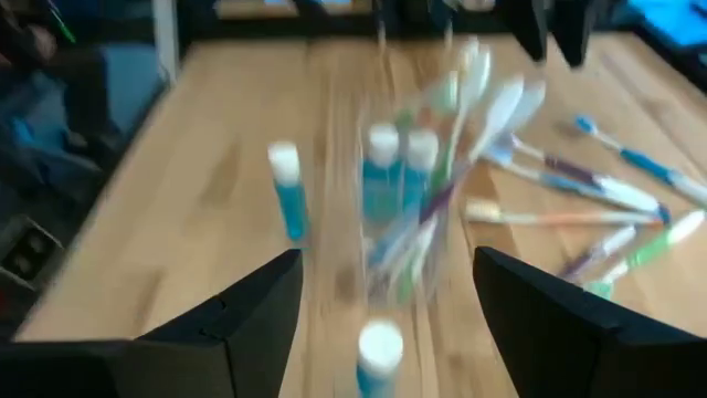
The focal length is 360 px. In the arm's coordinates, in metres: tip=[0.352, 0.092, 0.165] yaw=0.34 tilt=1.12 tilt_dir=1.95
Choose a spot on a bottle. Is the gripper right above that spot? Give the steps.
Bottle: pixel (379, 353)
Where the gripper would land: (394, 359)
Gap right in the picture ≈ -0.008 m
Gap up in the picture ≈ 0.003 m
Picture right, in the arm's axes = (cos(yaw), sin(yaw)) = (cos(0.34), sin(0.34)) = (0.943, 0.333)
Picture up, in the arm's axes = (-sin(yaw), cos(yaw)) = (-0.333, 0.943)
Move = gap right · picture right + gap up · picture up = -0.008 · (0.943, 0.333) + 0.003 · (-0.333, 0.943) = (-0.009, 0.000) m
New position = tip + move = (0.352, 0.092) + (-0.009, 0.000) = (0.343, 0.092) m
Distance to move = √((-0.009)² + 0.000²) = 0.009 m
Lined up (within 0.02 m)? 0.009 < 0.02, so yes
